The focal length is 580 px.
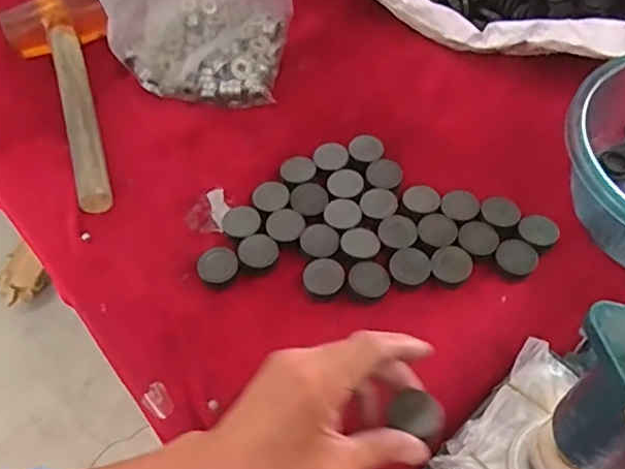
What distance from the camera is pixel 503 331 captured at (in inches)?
18.03

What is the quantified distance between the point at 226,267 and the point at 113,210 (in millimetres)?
131

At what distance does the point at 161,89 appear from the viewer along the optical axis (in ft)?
2.02

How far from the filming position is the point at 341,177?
1.741 feet

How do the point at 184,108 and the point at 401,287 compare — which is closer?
the point at 401,287

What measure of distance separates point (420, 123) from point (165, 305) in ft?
1.00

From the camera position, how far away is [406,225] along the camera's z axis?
0.50 meters

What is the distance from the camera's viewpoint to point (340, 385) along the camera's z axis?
325 millimetres

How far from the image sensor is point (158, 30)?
2.006ft

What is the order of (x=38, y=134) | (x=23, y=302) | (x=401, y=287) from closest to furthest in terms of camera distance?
(x=401, y=287) → (x=38, y=134) → (x=23, y=302)

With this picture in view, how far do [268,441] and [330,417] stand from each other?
3.6 cm

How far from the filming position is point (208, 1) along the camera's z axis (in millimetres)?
681

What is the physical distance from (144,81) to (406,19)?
289 mm

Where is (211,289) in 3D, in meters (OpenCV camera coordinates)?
(-0.083, 0.046, 0.487)

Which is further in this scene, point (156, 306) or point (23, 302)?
point (23, 302)

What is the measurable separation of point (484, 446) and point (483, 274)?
0.483ft

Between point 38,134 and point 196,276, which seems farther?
point 38,134

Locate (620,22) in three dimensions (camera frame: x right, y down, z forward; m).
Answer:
(0.300, -0.206, 0.554)

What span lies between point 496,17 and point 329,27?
18.2cm

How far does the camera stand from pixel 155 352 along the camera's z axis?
464 mm

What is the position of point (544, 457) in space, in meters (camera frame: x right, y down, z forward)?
(0.129, 0.124, 0.321)

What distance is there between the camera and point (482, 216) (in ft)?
1.62

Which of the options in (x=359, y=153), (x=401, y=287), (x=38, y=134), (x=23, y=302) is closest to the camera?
(x=401, y=287)
